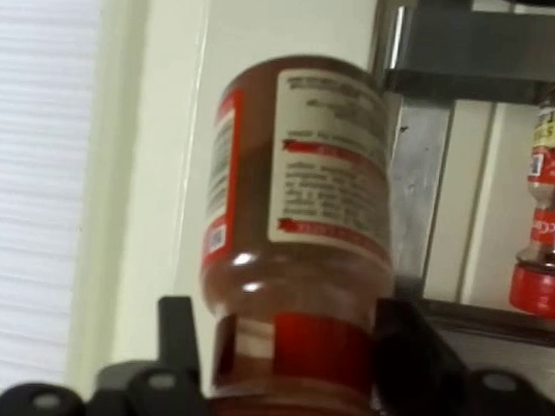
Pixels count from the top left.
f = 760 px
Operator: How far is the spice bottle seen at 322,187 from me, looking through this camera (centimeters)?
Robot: 16.6 centimeters
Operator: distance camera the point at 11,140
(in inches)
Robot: 20.3 inches
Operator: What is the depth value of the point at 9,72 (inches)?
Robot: 20.3 inches
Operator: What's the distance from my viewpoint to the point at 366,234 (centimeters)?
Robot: 16.6 centimeters
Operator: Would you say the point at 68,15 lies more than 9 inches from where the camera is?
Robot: yes
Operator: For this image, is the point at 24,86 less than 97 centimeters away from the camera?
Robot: yes
